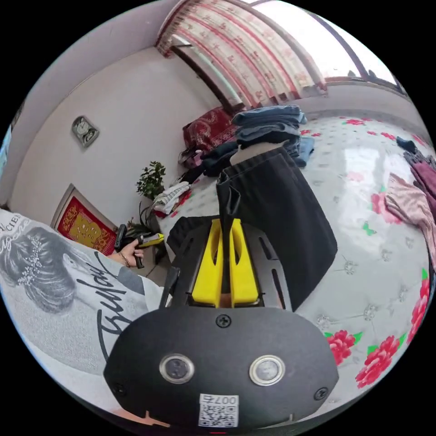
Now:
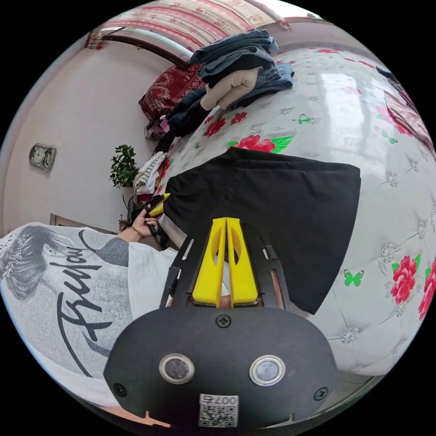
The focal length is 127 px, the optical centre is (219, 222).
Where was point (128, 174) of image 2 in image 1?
[153, 188]
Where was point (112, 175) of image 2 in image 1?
[139, 183]
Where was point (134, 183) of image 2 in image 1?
[155, 199]
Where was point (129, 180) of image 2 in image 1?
[151, 194]
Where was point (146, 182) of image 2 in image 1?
[165, 203]
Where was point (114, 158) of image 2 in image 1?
[146, 169]
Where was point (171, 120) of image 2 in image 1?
[203, 161]
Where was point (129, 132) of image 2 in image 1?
[165, 151]
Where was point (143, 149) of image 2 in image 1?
[173, 170]
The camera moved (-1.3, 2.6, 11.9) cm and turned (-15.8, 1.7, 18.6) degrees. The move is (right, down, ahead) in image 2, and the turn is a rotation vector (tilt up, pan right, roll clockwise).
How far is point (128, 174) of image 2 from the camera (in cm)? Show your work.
In image 1: (153, 188)
Lens distortion: too large to triangulate
Depth ≈ 88.6 cm
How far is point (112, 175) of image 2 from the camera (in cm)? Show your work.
In image 1: (139, 183)
Lens distortion: too large to triangulate
Depth ≈ 92.3 cm
